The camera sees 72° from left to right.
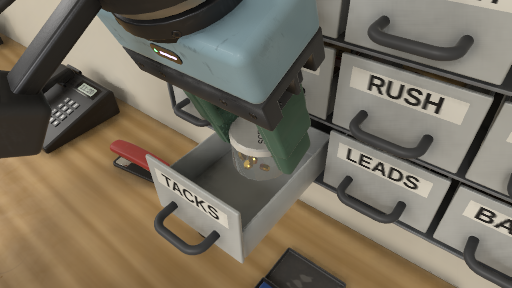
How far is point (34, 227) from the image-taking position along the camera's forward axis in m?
0.66

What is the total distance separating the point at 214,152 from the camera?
382mm

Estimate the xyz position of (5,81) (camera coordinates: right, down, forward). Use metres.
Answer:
(-0.087, -0.022, 0.122)

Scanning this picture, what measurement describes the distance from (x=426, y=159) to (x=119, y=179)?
0.63 meters

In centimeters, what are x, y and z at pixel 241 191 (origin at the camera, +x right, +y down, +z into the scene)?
(-1.5, 4.8, 35.8)

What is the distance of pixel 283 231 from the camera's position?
63.8cm

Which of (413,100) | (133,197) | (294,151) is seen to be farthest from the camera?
(133,197)

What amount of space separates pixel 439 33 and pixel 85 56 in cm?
96.1

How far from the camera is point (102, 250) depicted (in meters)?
0.62

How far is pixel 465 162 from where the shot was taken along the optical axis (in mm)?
279

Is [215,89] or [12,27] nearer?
[215,89]

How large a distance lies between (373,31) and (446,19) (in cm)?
4.3

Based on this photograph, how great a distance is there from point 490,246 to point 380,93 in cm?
15.3

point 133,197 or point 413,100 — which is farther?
point 133,197

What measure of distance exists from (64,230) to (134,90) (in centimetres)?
38.4

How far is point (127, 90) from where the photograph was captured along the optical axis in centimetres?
91.8

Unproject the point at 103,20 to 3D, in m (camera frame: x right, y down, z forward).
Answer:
(-0.073, -0.059, 0.168)

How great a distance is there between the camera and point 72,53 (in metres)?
1.01

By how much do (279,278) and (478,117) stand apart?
0.42m

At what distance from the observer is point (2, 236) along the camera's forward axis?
645mm

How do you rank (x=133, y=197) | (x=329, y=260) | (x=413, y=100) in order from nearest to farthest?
(x=413, y=100) → (x=329, y=260) → (x=133, y=197)

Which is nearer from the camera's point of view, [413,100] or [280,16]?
[280,16]

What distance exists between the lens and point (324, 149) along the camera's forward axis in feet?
1.16
